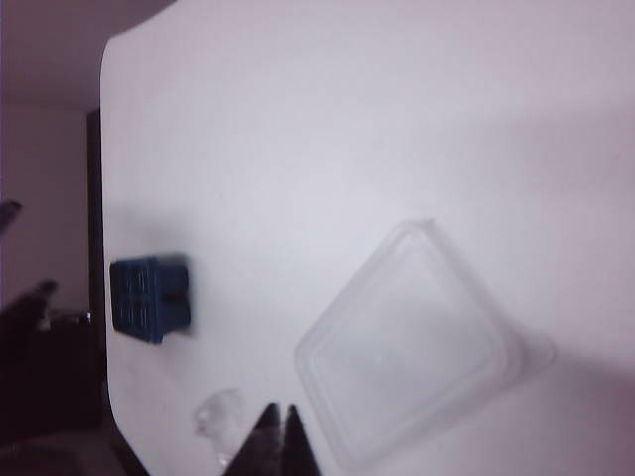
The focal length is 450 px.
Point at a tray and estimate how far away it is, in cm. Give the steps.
Position in the image: (149, 298)
Opposite edges: (148, 256), (154, 343)
Size in pixels = √((154 - 148)² + (343 - 256)²) = 87 px
Real size ≈ 6.8 cm
Depth = focal length · real size / size in pixels = 450 · 6.8 / 87 = 35.2 cm
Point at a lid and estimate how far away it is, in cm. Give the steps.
Position in the image: (417, 347)
Opposite edges: (363, 264), (452, 415)
Size in pixels = √((452 - 363)² + (415 - 264)²) = 175 px
Real size ≈ 7.3 cm
Depth = focal length · real size / size in pixels = 450 · 7.3 / 175 = 18.8 cm
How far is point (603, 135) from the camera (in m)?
0.135
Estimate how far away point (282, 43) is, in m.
0.263
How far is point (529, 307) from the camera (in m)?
0.152
